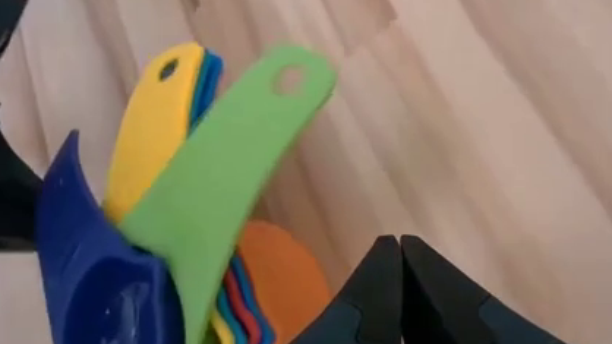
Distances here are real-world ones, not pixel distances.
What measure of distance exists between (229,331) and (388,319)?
0.273 feet

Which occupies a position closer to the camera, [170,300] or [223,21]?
[170,300]

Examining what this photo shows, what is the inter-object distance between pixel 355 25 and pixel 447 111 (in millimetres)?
58

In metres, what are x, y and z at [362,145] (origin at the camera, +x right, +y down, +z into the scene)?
(0.023, -0.011, 0.191)

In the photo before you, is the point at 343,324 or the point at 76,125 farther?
the point at 76,125

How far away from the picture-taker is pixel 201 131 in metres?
0.15

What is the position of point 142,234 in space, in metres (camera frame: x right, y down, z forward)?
(-0.048, 0.019, 0.147)

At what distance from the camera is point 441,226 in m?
0.17

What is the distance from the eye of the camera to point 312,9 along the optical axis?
21.5 cm

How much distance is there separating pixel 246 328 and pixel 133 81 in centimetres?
18.8

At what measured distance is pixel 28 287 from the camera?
31.6 cm

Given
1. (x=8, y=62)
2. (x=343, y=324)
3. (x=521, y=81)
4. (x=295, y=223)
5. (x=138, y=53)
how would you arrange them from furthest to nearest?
1. (x=8, y=62)
2. (x=138, y=53)
3. (x=295, y=223)
4. (x=521, y=81)
5. (x=343, y=324)

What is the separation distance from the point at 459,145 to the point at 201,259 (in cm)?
9.7

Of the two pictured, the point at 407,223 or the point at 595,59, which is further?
the point at 407,223

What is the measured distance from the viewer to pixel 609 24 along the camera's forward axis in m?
0.14

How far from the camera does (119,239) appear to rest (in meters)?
0.15

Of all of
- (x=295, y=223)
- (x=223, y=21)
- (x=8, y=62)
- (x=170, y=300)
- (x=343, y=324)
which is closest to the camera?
(x=343, y=324)

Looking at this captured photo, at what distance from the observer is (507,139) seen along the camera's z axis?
158mm

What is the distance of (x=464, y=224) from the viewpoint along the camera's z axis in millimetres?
163

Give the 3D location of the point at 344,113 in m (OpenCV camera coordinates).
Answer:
(0.017, -0.025, 0.198)

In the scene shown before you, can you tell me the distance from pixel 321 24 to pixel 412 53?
0.05m

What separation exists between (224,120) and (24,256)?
0.25m

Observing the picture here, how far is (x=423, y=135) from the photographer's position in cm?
17.7
